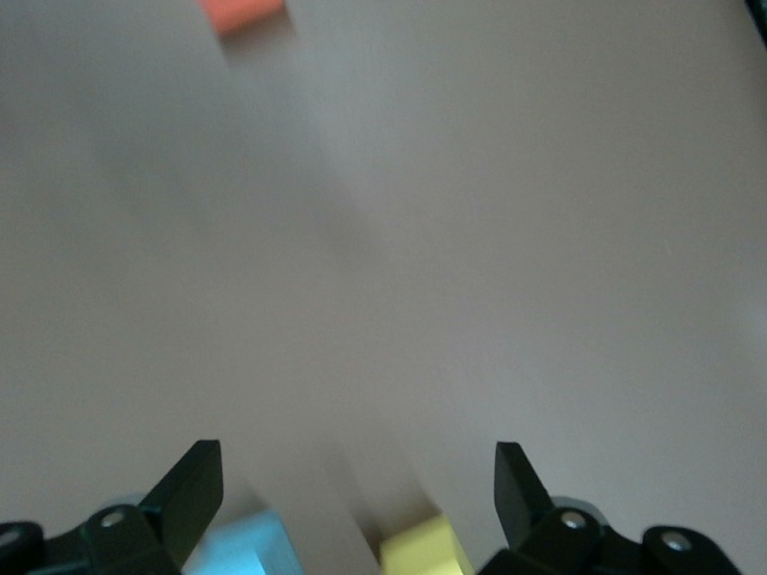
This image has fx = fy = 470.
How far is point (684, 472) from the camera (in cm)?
37.7
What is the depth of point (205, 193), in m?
0.367
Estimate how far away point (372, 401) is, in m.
0.374
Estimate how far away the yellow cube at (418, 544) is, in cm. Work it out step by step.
Real span: about 6.4 cm
Opposite edges: (382, 544), (460, 544)
Span in the image = 460 - 382 = 78 px
Depth = focal length * real span / span in the image = 470 * 6.4 / 78 = 38.6 cm
